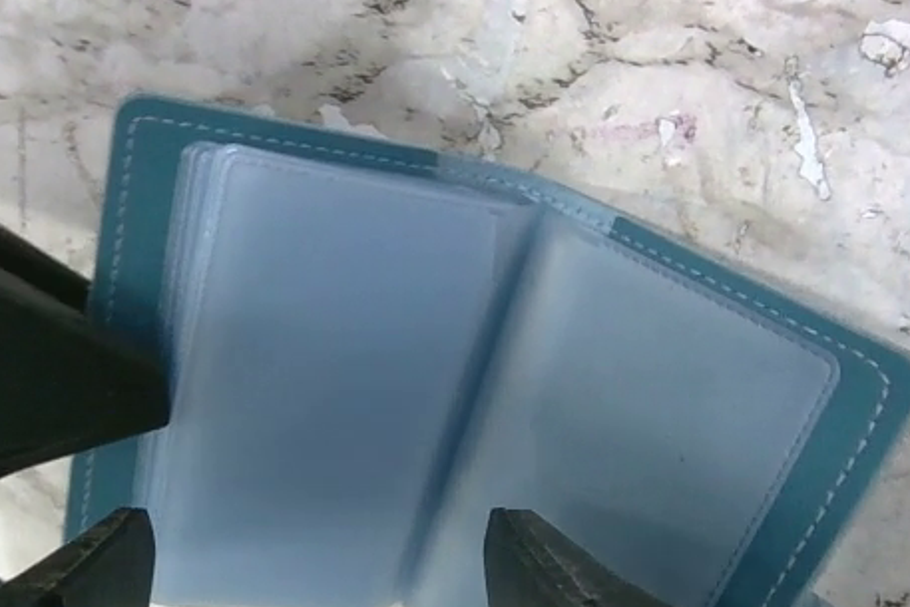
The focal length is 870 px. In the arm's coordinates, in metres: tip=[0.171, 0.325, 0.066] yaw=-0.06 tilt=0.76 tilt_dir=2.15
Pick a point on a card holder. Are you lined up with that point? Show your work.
Card holder: at (451, 349)
Going straight down, the gripper lands at: (397, 475)
Error right in the picture ≈ 0.009 m
Error up in the picture ≈ 0.027 m
Picture right, in the arm's axes = (cos(yaw), sin(yaw)) = (cos(-0.06), sin(-0.06)) = (0.998, -0.060)
Picture up, in the arm's axes = (-sin(yaw), cos(yaw)) = (0.060, 0.998)
Move = error right × picture right + error up × picture up = 0.009 × (0.998, -0.060) + 0.027 × (0.060, 0.998) = (0.011, 0.026) m
Goal = tip + move = (0.171, 0.325) + (0.011, 0.026) = (0.182, 0.351) m
Length of the move = √(0.011² + 0.026²) = 0.028 m
Lined up (within 0.02 m)? 0.028 ≥ 0.02, so no
